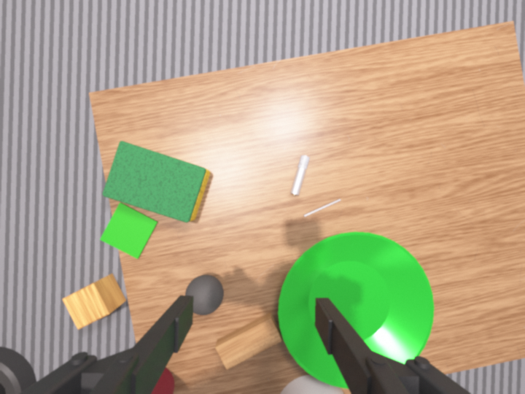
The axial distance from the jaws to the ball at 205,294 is 9.9 cm.
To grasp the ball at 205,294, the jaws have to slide left.
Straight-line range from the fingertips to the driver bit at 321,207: 16.3 cm.
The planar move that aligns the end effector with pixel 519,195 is 30.9 cm to the right and 7.0 cm up.
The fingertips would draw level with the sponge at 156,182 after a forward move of 10.6 cm.
